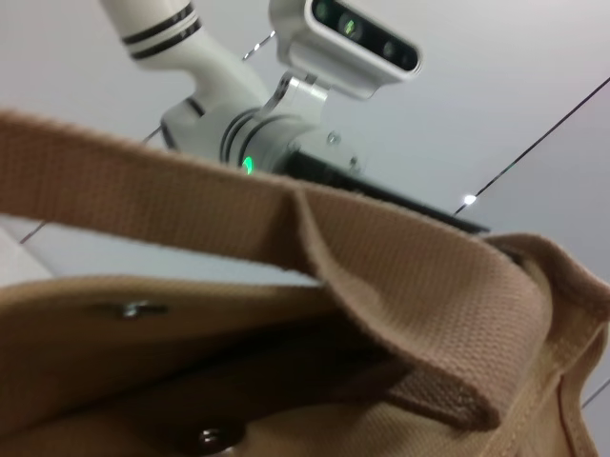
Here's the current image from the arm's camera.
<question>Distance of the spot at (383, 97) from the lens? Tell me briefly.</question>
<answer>Relative to the camera, the spot at (383, 97) sits at a depth of 85.8 cm.</answer>
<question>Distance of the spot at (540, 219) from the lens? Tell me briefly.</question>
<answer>Relative to the camera, the spot at (540, 219) sits at a depth of 81.1 cm.</answer>
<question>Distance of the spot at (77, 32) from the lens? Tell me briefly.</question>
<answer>Relative to the camera, the spot at (77, 32) sits at a depth of 72.0 cm.</answer>
